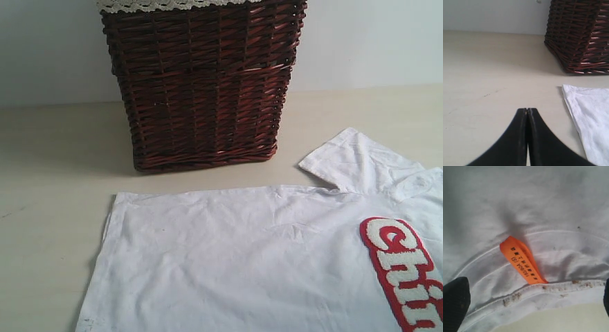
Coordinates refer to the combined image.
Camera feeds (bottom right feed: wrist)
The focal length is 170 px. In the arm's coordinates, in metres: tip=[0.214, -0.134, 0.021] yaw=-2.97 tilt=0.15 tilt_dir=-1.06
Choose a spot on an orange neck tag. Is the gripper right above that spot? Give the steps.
Orange neck tag: at (522, 259)
Going straight down, the gripper lands at: (536, 277)
Offset right in the image ≈ -0.011 m
Offset up in the image ≈ 0.016 m
Image right, in the arm's axes = (cos(yaw), sin(yaw)) = (cos(-2.97), sin(-2.97)) = (-0.985, -0.171)
Image up, in the arm's axes = (-sin(yaw), cos(yaw)) = (0.171, -0.985)
Move = offset right × image right + offset up × image up = -0.011 × (-0.985, -0.171) + 0.016 × (0.171, -0.985) = (0.014, -0.014) m
Goal = tip + move = (0.214, -0.134) + (0.014, -0.014) = (0.228, -0.148) m
Distance to move = √(0.014² + (-0.014)²) = 0.01980 m
Lined up (within 0.02 m)? 0.01980 < 0.02, so yes
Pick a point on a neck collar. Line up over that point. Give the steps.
Neck collar: at (564, 287)
Going straight down, the gripper lands at: (536, 277)
Offset right in the image ≈ 0.024 m
Offset up in the image ≈ -0.010 m
Image right, in the arm's axes = (cos(yaw), sin(yaw)) = (cos(-2.97), sin(-2.97)) = (-0.985, -0.171)
Image up, in the arm's axes = (-sin(yaw), cos(yaw)) = (0.171, -0.985)
Move = offset right × image right + offset up × image up = 0.024 × (-0.985, -0.171) + (-0.010) × (0.171, -0.985) = (-0.025, 0.006) m
Goal = tip + move = (0.214, -0.134) + (-0.025, 0.006) = (0.189, -0.128) m
Distance to move = √((-0.025)² + 0.006²) = 0.026 m
Already lined up (within 0.02 m)? 0.026 ≥ 0.02, so no
